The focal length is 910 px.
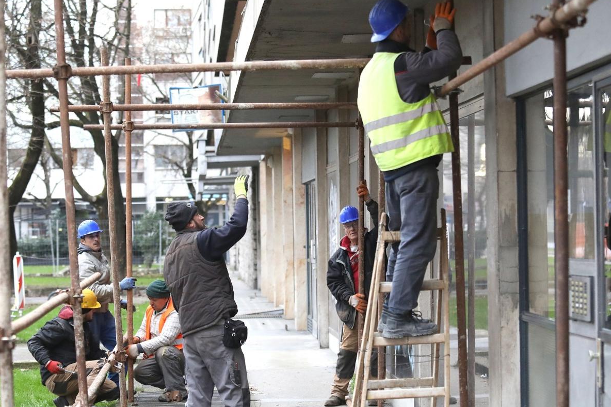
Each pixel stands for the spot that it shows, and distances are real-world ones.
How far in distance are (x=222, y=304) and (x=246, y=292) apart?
19.4 meters

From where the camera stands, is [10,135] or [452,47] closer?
[452,47]

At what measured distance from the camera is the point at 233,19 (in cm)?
1468

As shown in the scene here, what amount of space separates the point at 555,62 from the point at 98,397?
21.2ft

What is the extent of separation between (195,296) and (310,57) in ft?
9.41

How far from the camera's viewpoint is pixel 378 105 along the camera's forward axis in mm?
4890

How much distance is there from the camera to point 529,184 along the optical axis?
17.4 ft

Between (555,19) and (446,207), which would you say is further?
(446,207)

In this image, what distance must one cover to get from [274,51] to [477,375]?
354 cm

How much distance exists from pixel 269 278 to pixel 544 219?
57.5ft

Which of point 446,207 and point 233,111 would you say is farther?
point 233,111

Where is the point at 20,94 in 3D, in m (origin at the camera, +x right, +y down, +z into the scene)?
(-6.29, -2.41, 20.17)

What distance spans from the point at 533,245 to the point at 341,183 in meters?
5.63

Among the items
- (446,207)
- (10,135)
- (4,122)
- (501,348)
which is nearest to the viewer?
(4,122)

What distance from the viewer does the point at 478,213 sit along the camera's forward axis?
238 inches

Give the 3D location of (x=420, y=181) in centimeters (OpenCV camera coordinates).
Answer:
(61, -12, 484)

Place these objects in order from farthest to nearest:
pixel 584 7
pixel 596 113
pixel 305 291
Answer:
pixel 305 291, pixel 596 113, pixel 584 7

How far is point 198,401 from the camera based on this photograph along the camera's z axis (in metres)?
6.74

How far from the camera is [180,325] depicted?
6.82 metres

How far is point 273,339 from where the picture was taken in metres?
14.3

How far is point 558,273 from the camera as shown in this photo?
330cm

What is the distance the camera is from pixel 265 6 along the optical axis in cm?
643

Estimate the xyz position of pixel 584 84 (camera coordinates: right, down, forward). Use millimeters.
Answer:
(1406, -597, 4636)
